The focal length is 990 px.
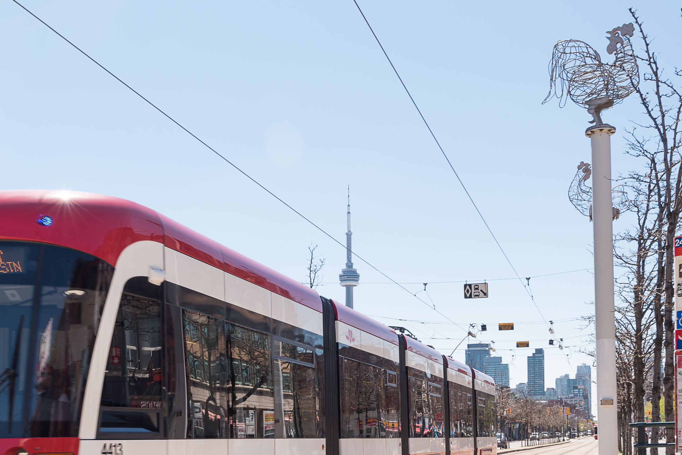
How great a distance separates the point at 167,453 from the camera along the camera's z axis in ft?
31.9

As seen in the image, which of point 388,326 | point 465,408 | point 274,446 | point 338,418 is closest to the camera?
point 274,446

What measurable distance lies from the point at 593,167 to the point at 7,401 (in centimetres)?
1450

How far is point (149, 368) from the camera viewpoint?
31.2 feet

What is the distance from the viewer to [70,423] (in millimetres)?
8403

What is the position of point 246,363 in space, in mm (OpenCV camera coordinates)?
(-1183, 1692, 12170)

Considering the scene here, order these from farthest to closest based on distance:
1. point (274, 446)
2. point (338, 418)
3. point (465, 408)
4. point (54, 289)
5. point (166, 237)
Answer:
point (465, 408), point (338, 418), point (274, 446), point (166, 237), point (54, 289)

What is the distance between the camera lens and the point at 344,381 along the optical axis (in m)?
16.7

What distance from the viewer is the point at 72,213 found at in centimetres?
901

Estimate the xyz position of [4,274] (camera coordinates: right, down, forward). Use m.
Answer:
(-3.00, 0.42, 8.63)

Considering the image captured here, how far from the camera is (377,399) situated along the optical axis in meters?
18.8

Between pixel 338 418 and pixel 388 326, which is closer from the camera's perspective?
pixel 338 418

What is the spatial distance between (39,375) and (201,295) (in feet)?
9.52

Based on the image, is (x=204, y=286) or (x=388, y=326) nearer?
(x=204, y=286)

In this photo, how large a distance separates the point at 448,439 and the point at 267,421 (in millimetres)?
14500

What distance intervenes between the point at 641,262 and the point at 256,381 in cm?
1283

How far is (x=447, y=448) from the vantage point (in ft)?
85.8

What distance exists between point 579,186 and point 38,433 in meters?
14.9

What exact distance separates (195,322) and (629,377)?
26.9m

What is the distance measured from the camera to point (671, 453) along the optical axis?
55.0 feet

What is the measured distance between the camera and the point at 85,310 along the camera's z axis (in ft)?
28.7

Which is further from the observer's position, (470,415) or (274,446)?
(470,415)

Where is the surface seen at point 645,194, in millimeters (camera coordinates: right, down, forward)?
(6024, -647, 19983)
